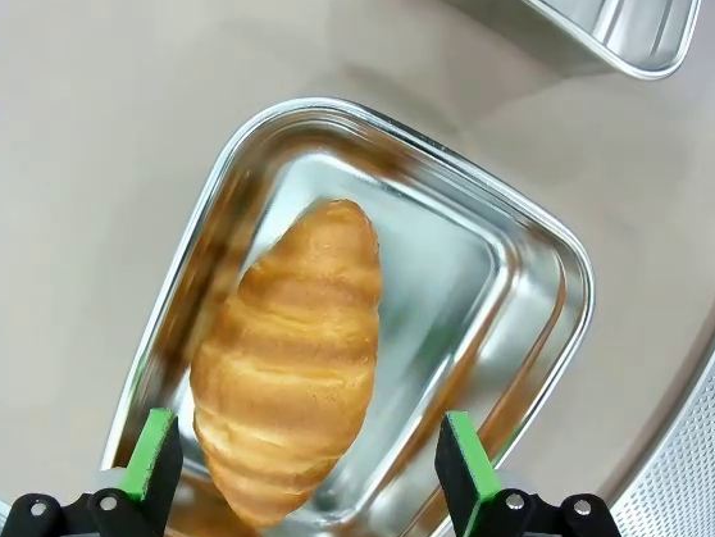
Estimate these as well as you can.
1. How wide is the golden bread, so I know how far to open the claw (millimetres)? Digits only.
66
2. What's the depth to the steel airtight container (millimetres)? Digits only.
167
